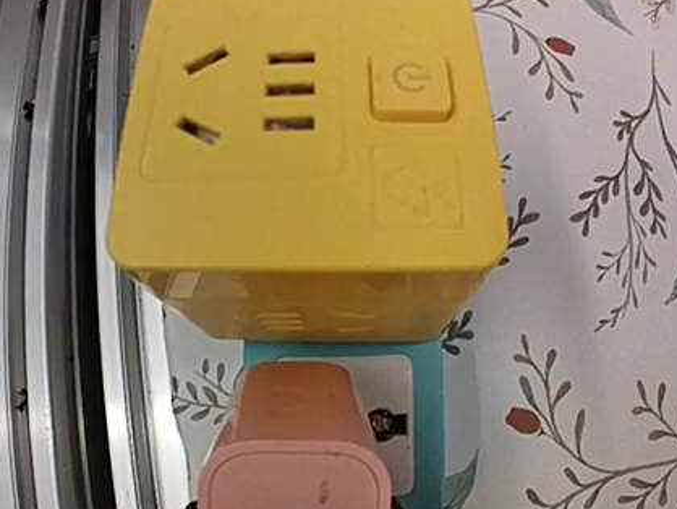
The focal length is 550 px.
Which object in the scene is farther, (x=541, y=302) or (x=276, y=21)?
(x=541, y=302)

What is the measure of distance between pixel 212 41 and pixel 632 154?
0.150 m

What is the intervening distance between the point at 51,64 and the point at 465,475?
0.222 metres

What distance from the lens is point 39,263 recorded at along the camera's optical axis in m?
0.178

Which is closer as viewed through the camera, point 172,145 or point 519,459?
point 172,145

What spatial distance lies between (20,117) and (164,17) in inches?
5.85

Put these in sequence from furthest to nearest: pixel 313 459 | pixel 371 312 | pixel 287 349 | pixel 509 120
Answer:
pixel 509 120, pixel 287 349, pixel 371 312, pixel 313 459

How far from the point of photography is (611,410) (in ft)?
0.492

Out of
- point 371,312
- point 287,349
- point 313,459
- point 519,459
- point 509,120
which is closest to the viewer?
point 313,459

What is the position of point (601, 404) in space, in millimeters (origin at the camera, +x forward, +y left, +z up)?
(151, -80, -45)

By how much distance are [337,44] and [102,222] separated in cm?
13.3

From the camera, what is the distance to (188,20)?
0.089 m

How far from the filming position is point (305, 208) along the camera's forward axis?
3.08 inches

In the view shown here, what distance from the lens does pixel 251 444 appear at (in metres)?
0.073

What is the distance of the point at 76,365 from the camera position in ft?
0.559

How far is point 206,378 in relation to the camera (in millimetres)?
163

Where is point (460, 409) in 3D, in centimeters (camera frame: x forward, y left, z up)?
(15.4, -3.6, -4.5)

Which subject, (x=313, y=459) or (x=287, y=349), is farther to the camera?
(x=287, y=349)

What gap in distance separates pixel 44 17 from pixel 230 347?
0.600 ft

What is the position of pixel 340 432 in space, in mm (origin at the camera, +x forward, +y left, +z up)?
(79, -1, -26)

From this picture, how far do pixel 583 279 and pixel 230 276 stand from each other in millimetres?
124

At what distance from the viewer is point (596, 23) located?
18.8cm

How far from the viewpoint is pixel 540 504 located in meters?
0.144
